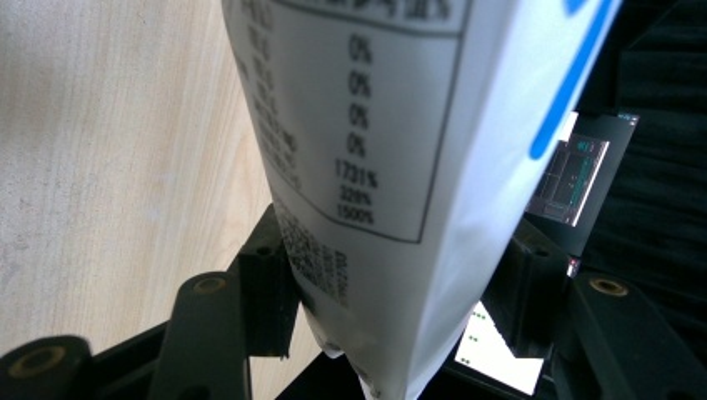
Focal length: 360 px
Determine whether the spot at (x=364, y=297) is positioned at a distance of less than 15 centimeters from the camera. Answer: Yep.
Which is the more distant of the spot at (x=647, y=212) and the spot at (x=124, y=152)? Answer: The spot at (x=647, y=212).
Tell me the distance between the spot at (x=647, y=212) and the spot at (x=124, y=152). Use cm. Answer: ~197.6 centimeters.
In three-dimensional space, how far apart are the spot at (x=232, y=94) and the spot at (x=364, y=297)? Use cm. Answer: ~17.8 centimeters.
Farther one, the spot at (x=232, y=94) or the spot at (x=676, y=165)? Answer: The spot at (x=676, y=165).
Work out how far the spot at (x=20, y=285) is from the camera's viewpoint. Use cm. Answer: ~13.8 centimeters.
If I'm looking through this camera, how far away is the spot at (x=669, y=294)? Use cm. Answer: ~157.7 centimeters.
